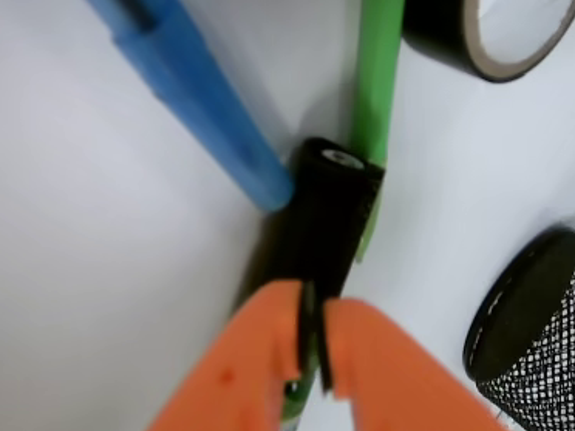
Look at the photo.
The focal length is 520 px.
Camera-to-surface at column 195, row 81 range in inches? Format: JSON
=> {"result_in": 3.1}
Figure out whether the marker seen at column 203, row 96 or the surface at column 419, row 101 is nearer the camera. Format: JSON
=> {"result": "marker seen at column 203, row 96"}
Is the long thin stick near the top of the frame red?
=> No, it's bright green.
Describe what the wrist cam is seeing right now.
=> Orange gripper fingers reach in from the bottom over a dark cylinder lying on a white surface. A blue pen-like object and a green stick lie against the cylinder's far end. On the right there's a roll of black tape and a dark item with a speckled, mesh-like side.
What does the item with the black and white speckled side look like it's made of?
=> Woven fabric or mesh, by the look of it.
